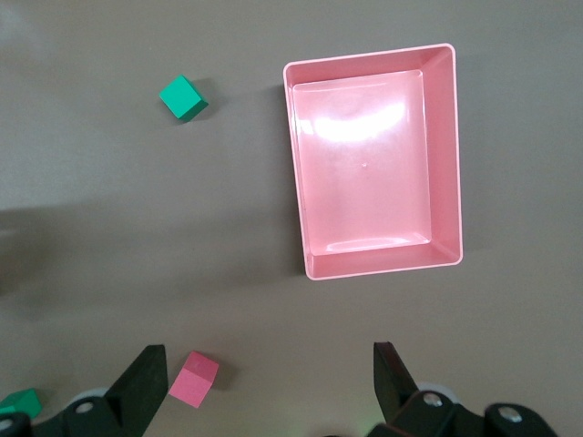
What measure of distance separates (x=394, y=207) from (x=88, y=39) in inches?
23.25

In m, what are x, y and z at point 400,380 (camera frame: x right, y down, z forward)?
(0.035, 0.053, 0.117)

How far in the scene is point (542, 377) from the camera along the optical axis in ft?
2.238

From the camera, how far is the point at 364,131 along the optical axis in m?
0.601

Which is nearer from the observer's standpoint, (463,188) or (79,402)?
(79,402)

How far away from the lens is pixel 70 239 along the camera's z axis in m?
0.644

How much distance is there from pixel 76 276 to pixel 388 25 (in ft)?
2.320

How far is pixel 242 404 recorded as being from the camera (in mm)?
703

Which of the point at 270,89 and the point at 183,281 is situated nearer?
the point at 270,89

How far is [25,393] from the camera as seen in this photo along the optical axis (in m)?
0.682

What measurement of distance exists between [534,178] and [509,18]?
268mm

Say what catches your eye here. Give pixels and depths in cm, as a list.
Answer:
- pink bin (447, 156): 54.4 cm

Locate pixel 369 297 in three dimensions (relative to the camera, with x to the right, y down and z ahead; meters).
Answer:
(0.141, 0.144, 0.657)

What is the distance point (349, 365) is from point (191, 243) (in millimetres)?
382

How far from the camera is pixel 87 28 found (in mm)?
576

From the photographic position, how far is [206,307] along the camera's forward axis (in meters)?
0.665

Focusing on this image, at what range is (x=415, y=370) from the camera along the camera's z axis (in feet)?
2.241

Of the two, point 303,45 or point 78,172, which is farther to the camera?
point 78,172
